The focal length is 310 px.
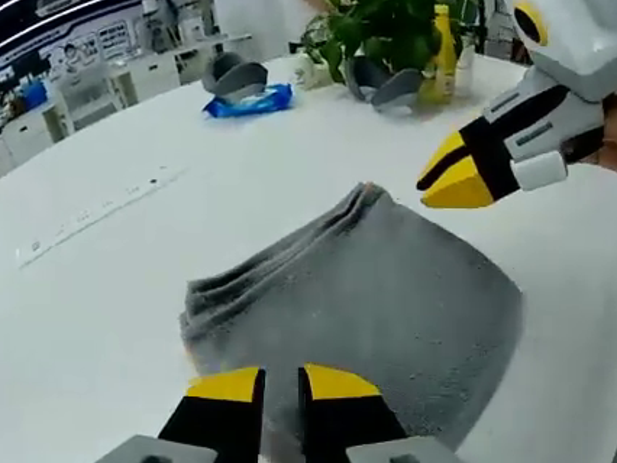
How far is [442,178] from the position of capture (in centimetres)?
18.1

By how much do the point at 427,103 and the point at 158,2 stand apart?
675.5 cm

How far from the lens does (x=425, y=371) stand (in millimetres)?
145

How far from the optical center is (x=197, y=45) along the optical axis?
2.430m

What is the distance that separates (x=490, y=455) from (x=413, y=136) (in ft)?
1.390

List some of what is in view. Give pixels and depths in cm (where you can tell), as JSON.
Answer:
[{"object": "green plant", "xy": [400, 15], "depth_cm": 45.2}, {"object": "round white table", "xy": [102, 310], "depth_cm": 22.8}, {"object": "blue packet", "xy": [249, 102], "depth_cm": 54.7}, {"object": "yellow bottle", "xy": [445, 52], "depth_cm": 47.4}, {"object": "white power strip", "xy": [100, 211], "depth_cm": 35.2}, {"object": "grey towel", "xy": [362, 295]}]

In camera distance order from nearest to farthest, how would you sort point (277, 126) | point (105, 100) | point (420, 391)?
point (420, 391) < point (277, 126) < point (105, 100)

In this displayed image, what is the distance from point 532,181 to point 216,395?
177 millimetres

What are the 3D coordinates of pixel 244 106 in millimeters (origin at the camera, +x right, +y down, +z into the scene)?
(-122, -241, 547)

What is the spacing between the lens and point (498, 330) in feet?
0.595

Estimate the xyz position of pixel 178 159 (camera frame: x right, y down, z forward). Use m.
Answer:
(-0.201, -0.112, 0.440)

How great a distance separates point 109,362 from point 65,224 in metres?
0.264

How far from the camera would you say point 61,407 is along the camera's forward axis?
0.499ft

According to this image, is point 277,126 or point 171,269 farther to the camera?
point 277,126

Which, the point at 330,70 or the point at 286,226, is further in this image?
the point at 330,70

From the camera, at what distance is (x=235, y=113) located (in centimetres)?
55.7

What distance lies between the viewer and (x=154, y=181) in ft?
1.300

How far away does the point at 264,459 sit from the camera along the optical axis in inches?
5.51
